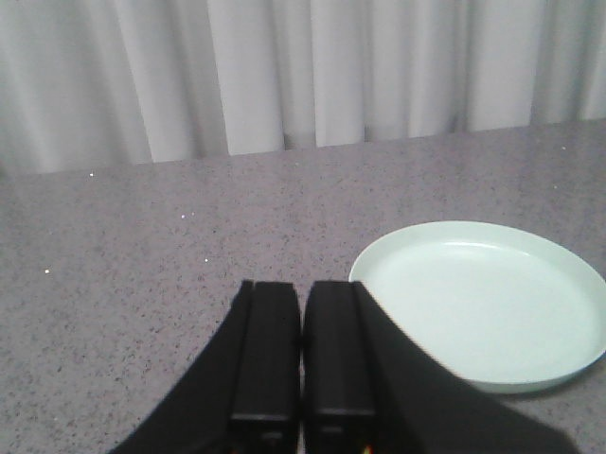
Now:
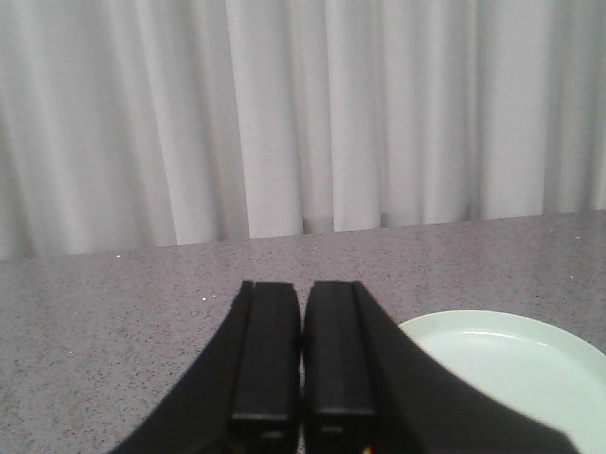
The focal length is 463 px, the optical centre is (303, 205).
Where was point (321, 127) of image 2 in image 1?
[301, 32]
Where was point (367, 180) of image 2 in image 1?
[351, 91]
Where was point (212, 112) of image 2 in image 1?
[181, 15]
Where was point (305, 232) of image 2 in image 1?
[286, 146]
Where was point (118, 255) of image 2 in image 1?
[92, 174]
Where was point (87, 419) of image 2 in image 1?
[67, 335]
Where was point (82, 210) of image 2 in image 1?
[49, 126]
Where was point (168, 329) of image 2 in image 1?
[146, 247]
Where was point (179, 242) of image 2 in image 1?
[154, 159]
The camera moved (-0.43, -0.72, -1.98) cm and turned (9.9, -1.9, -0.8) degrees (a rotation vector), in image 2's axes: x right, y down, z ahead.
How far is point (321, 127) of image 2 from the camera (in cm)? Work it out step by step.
Match in image 1: (301, 32)
Lens distortion: small
Without the rotation = (301, 32) rotated by (-9.9, 1.9, 0.8) degrees = (318, 118)
Disparity in y = 118 - 127 = -9 px, too small to triangulate
Estimated depth ≈ 69.7 cm
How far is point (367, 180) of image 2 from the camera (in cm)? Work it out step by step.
Match in image 1: (351, 91)
Lens distortion: small
Without the rotation = (351, 91) rotated by (-9.9, 1.9, 0.8) degrees = (366, 174)
Disparity in y = 174 - 180 = -6 px, too small to triangulate
Estimated depth ≈ 70.1 cm
